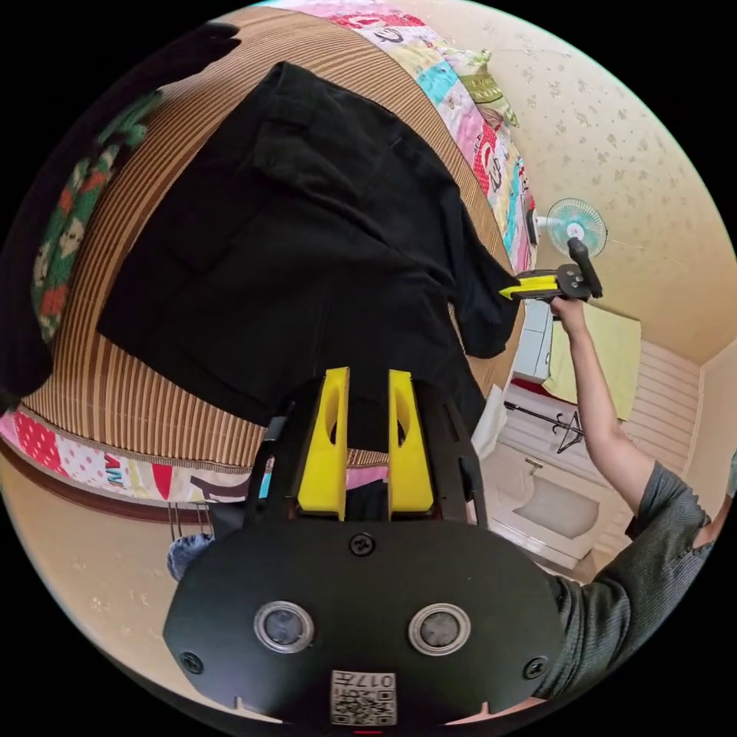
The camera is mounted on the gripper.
Measured from the camera, the spot at pixel (x=277, y=272) is eight inches away.
The distance from the spot at pixel (x=394, y=205) to the spot at pixel (x=309, y=371) is eleven inches.
Looking at the spot at pixel (x=563, y=407) and the spot at pixel (x=449, y=372), the camera sits closer to the spot at pixel (x=449, y=372).
Looking through the camera, the spot at pixel (x=252, y=423) is about nine inches away.
distance from the spot at pixel (x=532, y=362) to the spot at pixel (x=563, y=407) is roughly twenty-four inches
Comparing how far the spot at pixel (x=394, y=205) and the spot at pixel (x=532, y=362) are from the camera, the farther is the spot at pixel (x=532, y=362).
A string stretched from the spot at pixel (x=277, y=272) to the spot at pixel (x=449, y=372) would measure seventeen inches.
Seen from the camera, the spot at pixel (x=309, y=371) lies at a depth of ten inches.
